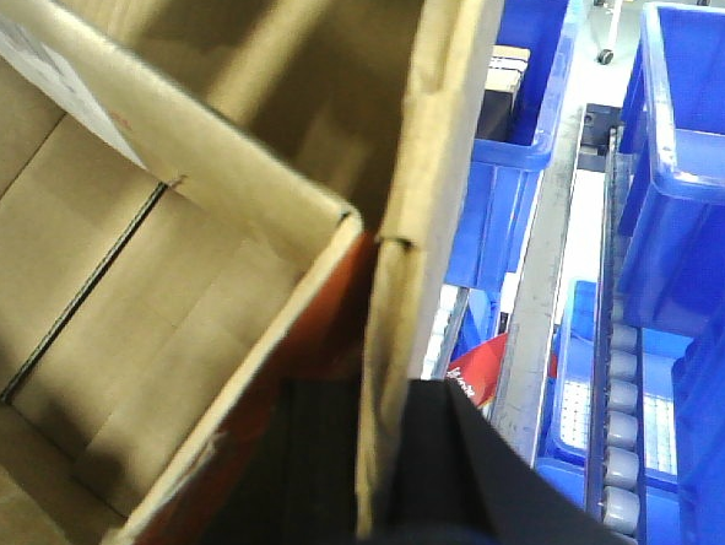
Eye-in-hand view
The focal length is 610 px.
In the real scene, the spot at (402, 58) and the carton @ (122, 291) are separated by 180 millimeters, point to point.
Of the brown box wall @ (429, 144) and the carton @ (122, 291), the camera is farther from the carton.
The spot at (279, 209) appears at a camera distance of 164 millimeters.
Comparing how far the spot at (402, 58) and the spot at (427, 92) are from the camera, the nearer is the spot at (427, 92).
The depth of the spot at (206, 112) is 150 millimeters.
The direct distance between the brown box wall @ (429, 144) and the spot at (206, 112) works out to 75 millimeters.
